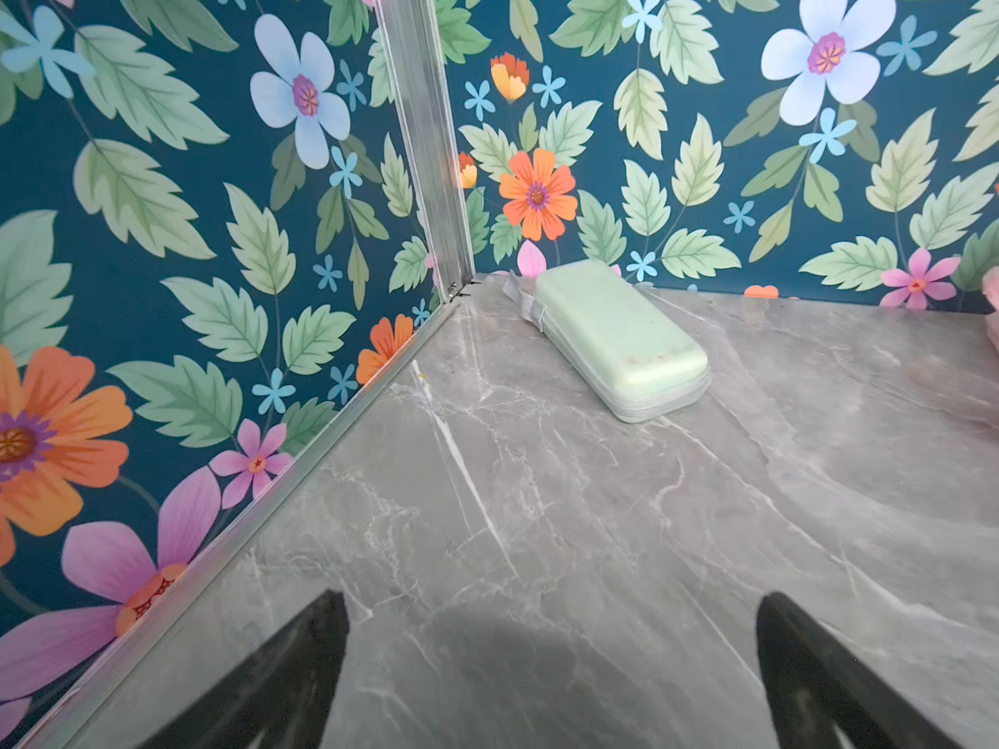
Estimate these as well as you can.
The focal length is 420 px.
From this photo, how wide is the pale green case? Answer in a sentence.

It measures about 7.3 cm.

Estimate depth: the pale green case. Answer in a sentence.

Its depth is about 26.7 cm.

